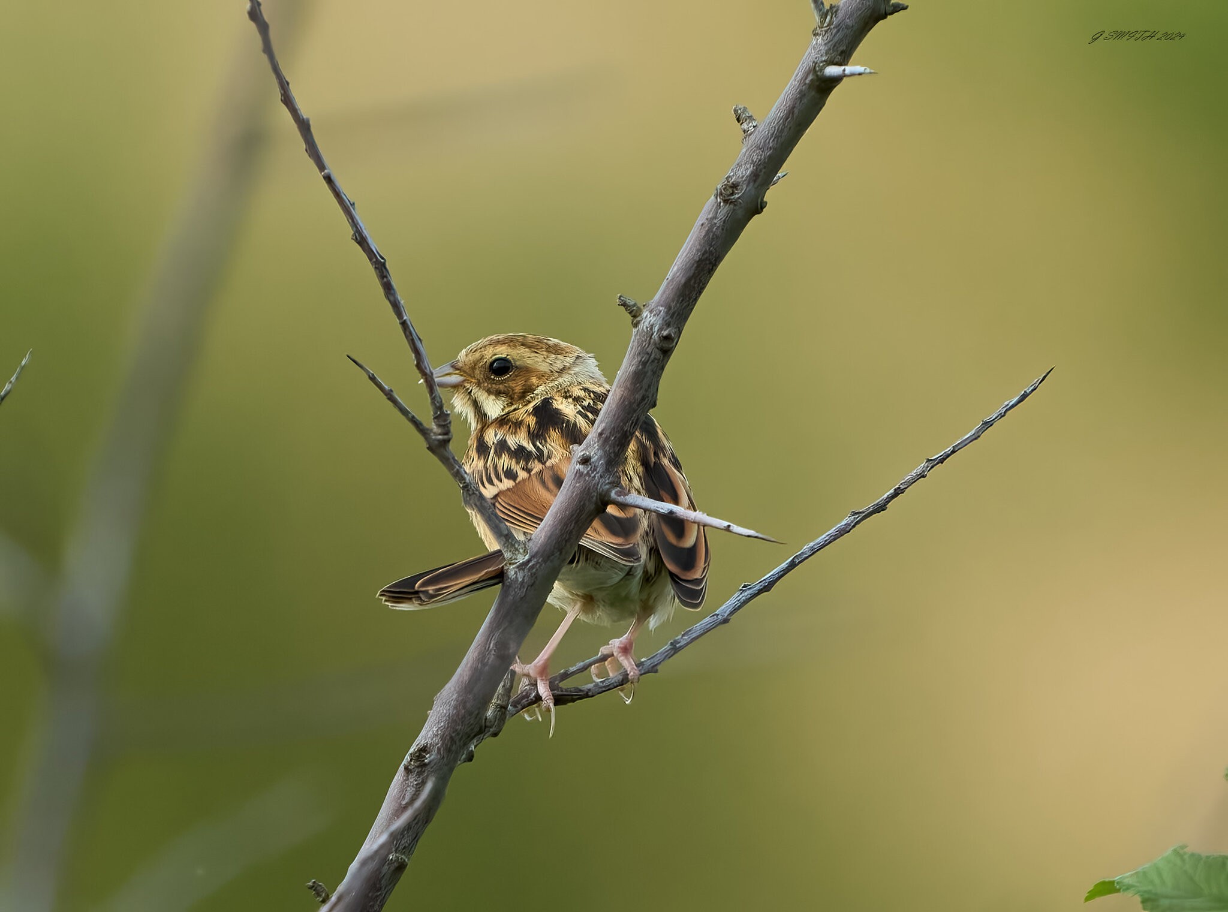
1. Is the small brown bird less than 300 millimeters out from the lens? (Y/N)
N
2. Is the thin twig at <758, 586> less than 840 millimeters away from where the picture was taken? (Y/N)
Y
3. Which object has the greater depth, the surface at <503, 350> or the surface at <57, 626>?
surface at <503, 350>
4. How far from the camera would you say the surface at <73, 779> is? (Unit: mm)
266
5. Tell me the distance from the camera to the surface at <57, 642>. (Unit: mm)
270
